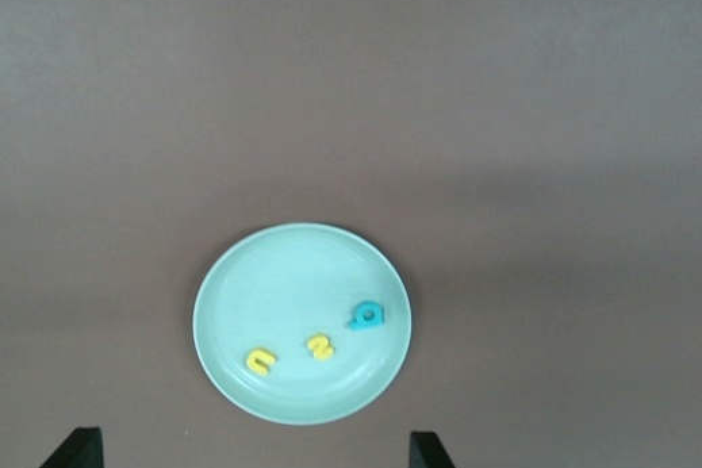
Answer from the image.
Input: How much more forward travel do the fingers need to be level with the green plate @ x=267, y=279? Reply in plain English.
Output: Approximately 12.7 inches.
